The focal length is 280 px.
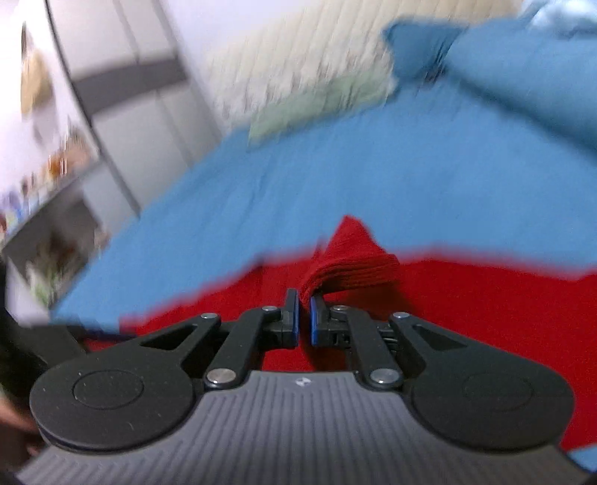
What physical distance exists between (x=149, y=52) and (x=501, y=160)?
178.6 cm

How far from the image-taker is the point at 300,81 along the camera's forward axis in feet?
4.071

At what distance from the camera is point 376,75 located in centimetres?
108.7

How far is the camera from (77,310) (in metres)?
0.497

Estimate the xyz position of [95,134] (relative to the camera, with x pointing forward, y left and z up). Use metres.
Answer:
(0.913, 0.916, 0.443)

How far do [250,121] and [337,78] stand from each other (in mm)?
542

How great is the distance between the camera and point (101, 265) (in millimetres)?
660

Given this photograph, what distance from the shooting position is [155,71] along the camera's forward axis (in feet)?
4.121

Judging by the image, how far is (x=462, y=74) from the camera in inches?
24.32

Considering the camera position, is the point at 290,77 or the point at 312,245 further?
the point at 290,77

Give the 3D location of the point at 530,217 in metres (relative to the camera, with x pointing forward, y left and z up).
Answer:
(0.243, -0.265, 0.021)

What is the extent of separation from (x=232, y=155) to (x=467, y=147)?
0.994 metres

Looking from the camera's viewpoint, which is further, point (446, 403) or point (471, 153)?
point (471, 153)

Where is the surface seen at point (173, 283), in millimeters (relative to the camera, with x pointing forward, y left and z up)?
(456, 233, -87)

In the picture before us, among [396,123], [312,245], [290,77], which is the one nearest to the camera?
[312,245]

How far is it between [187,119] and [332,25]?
39.19 inches

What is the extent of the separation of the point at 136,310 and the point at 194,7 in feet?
5.818

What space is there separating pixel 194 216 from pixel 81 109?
0.863m

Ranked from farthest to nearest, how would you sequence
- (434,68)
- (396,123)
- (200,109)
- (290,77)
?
(200,109)
(290,77)
(434,68)
(396,123)

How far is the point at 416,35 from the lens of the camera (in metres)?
0.896

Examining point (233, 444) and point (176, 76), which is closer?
point (233, 444)

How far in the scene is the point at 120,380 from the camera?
0.156ft

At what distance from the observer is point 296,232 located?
0.440 meters
